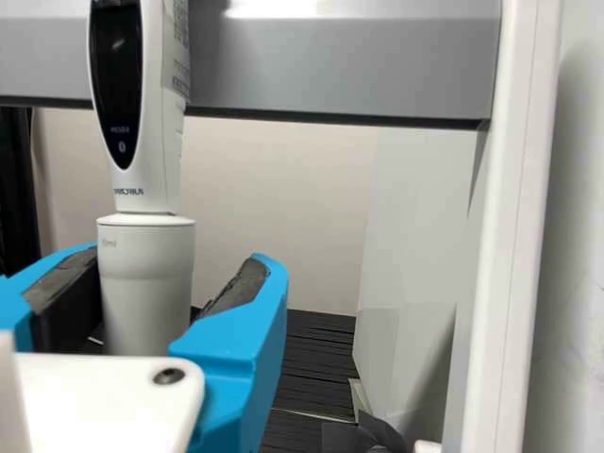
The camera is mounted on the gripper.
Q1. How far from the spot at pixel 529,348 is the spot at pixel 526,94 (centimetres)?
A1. ~9.1 centimetres.

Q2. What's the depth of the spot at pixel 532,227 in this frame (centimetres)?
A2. ~14.8 centimetres.

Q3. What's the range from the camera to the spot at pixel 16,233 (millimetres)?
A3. ~1163 millimetres.

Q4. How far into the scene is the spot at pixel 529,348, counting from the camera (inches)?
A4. ~5.8 inches.

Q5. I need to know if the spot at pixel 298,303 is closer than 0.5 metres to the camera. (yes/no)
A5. No.

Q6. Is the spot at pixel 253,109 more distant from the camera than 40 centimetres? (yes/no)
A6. No.

